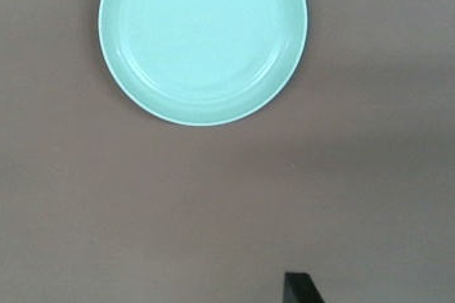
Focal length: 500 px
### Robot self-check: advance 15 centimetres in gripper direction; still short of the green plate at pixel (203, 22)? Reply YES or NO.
YES

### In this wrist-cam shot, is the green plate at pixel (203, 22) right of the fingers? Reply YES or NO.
YES

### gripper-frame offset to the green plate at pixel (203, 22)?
4.3 centimetres right, 10.0 centimetres up, 34.2 centimetres forward

